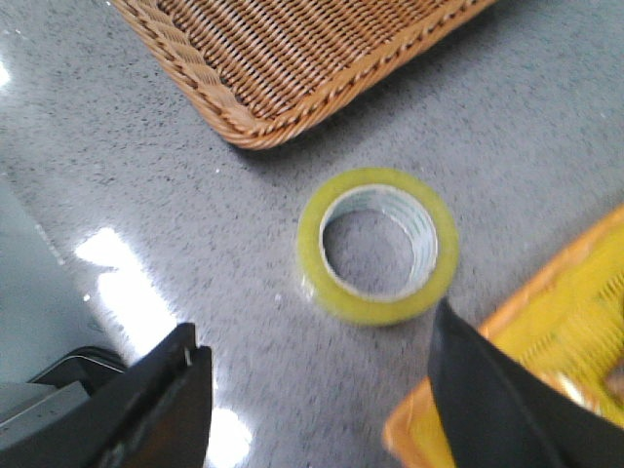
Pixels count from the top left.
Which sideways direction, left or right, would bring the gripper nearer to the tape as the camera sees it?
right
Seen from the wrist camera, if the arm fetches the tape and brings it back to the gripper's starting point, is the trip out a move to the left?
no
